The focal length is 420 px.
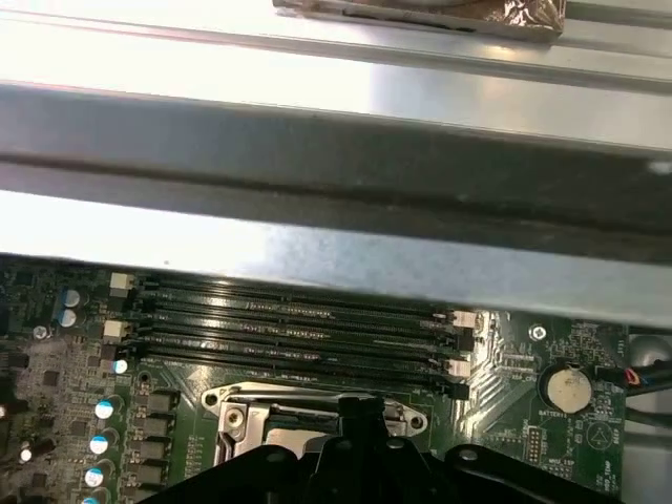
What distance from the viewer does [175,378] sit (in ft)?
0.620

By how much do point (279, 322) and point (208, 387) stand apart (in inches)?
1.72

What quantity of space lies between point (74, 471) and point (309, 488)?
153mm

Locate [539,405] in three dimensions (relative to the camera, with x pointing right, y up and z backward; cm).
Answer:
(9.5, -6.9, -19.0)

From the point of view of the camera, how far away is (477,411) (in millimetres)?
189

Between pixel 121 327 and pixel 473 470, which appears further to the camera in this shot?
pixel 121 327

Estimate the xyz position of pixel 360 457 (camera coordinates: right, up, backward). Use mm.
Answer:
(7, -51, -106)

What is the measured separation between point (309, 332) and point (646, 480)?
0.591ft

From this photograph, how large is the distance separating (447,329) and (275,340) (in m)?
0.077

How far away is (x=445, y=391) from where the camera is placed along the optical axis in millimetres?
178

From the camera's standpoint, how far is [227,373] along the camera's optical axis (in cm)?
18.9

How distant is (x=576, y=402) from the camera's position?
18.5cm

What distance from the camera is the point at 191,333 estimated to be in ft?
0.622

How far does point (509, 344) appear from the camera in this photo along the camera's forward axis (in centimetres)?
19.2

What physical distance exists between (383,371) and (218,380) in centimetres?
7.5

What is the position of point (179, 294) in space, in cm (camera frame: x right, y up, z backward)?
(-7.0, -1.7, -19.0)

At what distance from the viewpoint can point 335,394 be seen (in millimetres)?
187

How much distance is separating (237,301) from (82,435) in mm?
92

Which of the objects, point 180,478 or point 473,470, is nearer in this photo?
point 473,470

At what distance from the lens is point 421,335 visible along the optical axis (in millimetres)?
189
